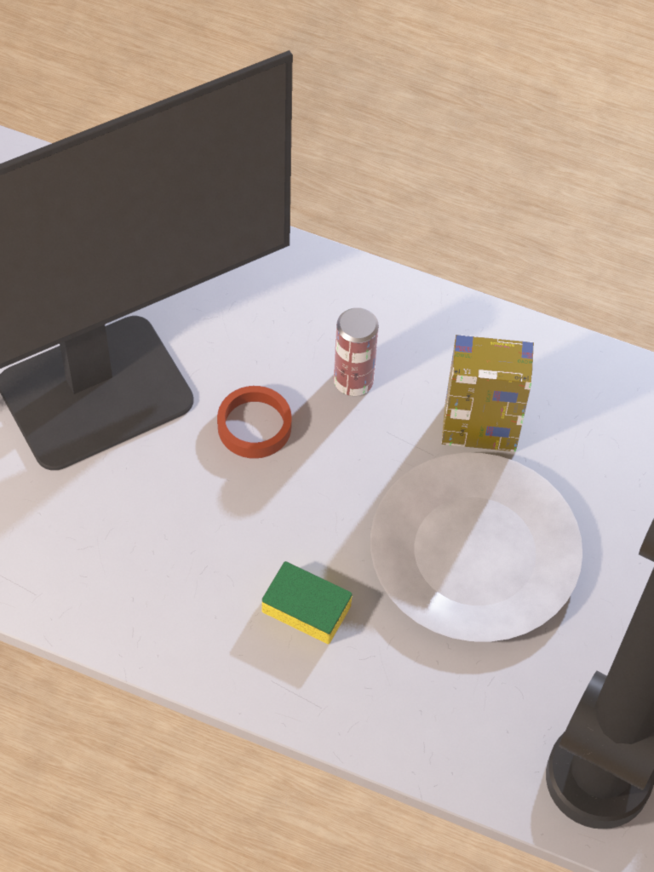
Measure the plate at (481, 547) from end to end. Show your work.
Actual size ≈ 26.2 cm
Edges: (370, 547), (582, 547)
Size in pixels = 582 − 370 = 212 px
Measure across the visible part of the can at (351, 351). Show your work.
Actual size ≈ 5.2 cm
Edges: (334, 350), (375, 353)
Size in pixels = √((375 − 334)² + (353 − 350)²) = 41 px
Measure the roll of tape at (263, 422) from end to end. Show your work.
Actual size ≈ 9.4 cm
Edges: (217, 422), (290, 422)
Size in pixels = 290 − 217 = 73 px
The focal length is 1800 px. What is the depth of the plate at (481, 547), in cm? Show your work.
Depth = focal length × actual size / size in pixels = 1800 × 26.2 / 212 = 222.5 cm
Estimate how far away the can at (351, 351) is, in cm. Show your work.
Depth = focal length × actual size / size in pixels = 1800 × 5.2 / 41 = 228.3 cm
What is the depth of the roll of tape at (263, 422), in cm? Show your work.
Depth = focal length × actual size / size in pixels = 1800 × 9.4 / 73 = 231.8 cm
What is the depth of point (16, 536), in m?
2.23
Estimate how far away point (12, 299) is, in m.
2.09
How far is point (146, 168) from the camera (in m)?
2.02
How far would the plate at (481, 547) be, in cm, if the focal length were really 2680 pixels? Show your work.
Depth = focal length × actual size / size in pixels = 2680 × 26.2 / 212 = 331.2 cm
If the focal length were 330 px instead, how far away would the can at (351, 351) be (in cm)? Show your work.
Depth = focal length × actual size / size in pixels = 330 × 5.2 / 41 = 41.9 cm
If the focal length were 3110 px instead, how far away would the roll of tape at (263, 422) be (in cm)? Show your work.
Depth = focal length × actual size / size in pixels = 3110 × 9.4 / 73 = 400.5 cm
